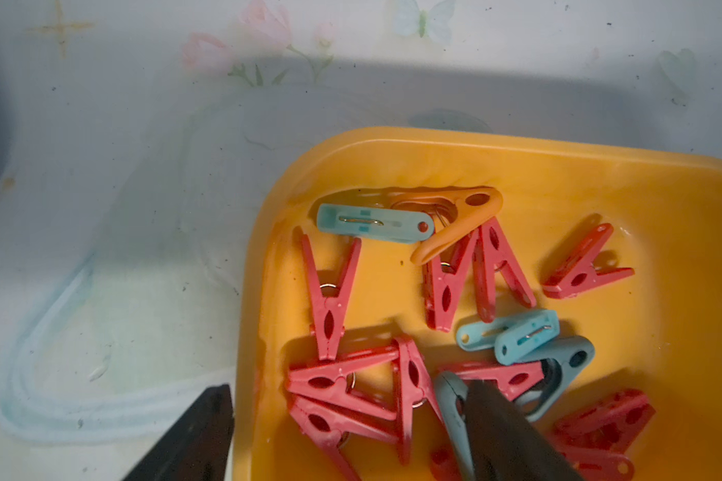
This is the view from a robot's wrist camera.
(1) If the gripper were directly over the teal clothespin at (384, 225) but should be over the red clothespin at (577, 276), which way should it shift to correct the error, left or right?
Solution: Right
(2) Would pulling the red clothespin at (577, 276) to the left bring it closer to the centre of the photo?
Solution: Yes
